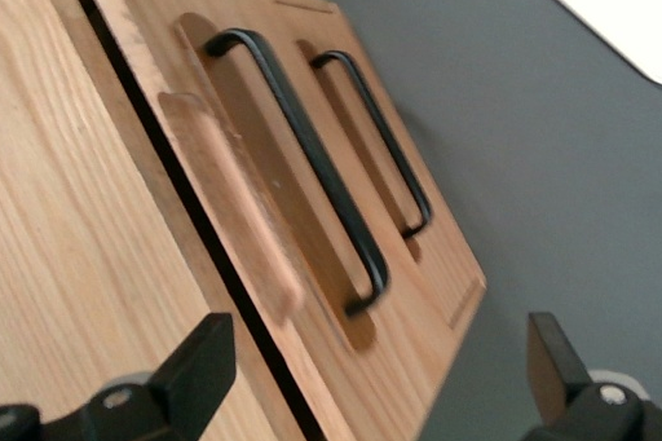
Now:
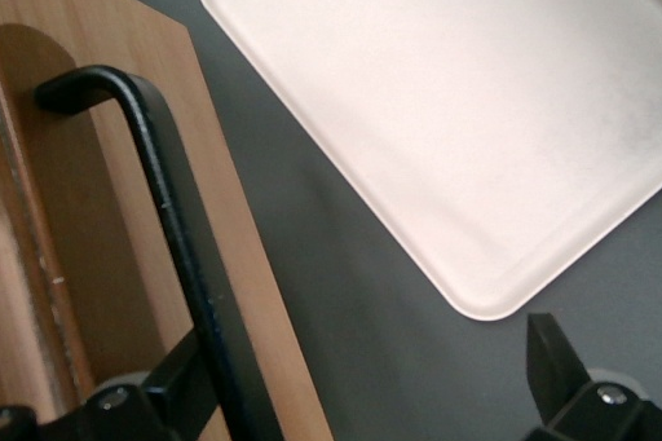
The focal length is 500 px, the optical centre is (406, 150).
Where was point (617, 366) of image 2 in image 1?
out of view
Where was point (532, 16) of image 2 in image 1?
out of view
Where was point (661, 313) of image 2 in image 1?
out of view
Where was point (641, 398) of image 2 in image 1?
on the gripper
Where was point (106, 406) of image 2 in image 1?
on the gripper
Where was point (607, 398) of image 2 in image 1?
on the gripper
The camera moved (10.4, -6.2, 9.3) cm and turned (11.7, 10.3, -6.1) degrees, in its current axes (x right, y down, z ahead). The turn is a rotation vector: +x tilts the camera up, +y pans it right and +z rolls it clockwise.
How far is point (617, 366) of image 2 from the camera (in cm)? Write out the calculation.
Match in image 1: out of view, so can't triangulate
Depth ≈ 36.3 cm
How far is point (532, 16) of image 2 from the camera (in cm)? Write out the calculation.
Match in image 1: out of view, so can't triangulate
Depth ≈ 38.5 cm
